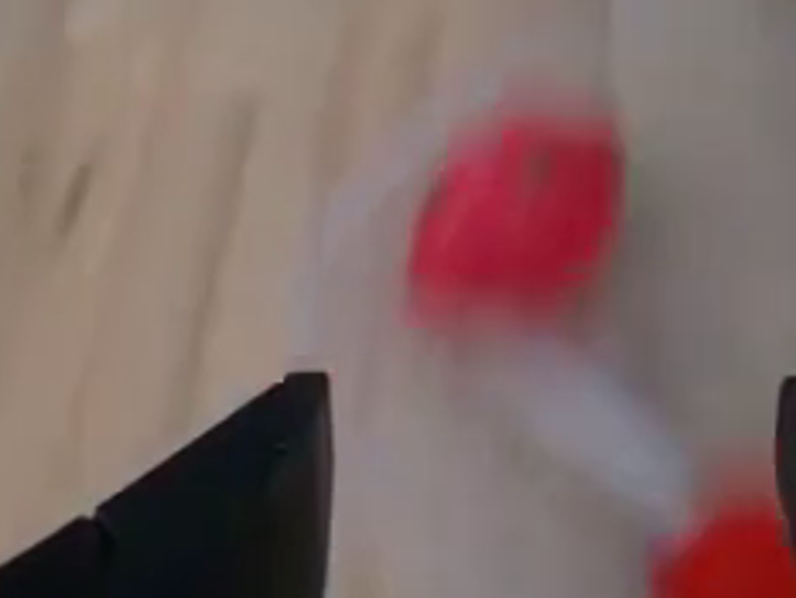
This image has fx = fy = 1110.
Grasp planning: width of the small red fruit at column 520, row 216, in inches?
2.1 in
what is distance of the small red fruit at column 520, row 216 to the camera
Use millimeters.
283 mm
